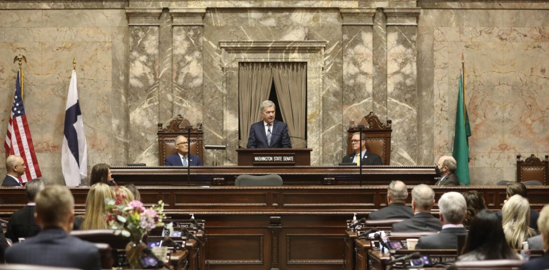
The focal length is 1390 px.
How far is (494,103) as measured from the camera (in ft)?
83.9

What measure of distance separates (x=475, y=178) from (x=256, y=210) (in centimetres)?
1043

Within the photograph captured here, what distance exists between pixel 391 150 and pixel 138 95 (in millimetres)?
4670

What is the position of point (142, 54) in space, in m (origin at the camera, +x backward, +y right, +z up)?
(-25.09, -2.39, 1.45)

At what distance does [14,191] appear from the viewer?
16.3 metres

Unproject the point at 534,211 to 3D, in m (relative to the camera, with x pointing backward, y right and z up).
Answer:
(-13.25, 2.49, -0.73)

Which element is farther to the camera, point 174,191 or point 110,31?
point 110,31

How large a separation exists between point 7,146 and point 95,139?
177 cm

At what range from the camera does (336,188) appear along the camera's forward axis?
1611 centimetres

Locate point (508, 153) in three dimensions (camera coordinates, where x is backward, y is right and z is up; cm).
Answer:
(-2563, 432, -34)

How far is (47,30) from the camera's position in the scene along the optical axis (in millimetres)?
25343

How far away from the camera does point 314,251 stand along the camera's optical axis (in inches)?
622

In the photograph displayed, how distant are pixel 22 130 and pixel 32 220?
11786 mm

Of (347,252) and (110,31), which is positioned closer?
(347,252)

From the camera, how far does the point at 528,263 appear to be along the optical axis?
7602 millimetres

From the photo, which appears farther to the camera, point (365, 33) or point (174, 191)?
point (365, 33)

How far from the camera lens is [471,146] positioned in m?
25.6

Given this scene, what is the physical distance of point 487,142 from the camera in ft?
84.1

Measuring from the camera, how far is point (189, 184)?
17.6 m

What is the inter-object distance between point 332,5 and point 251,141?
14.8ft

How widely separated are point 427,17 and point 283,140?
5590 millimetres
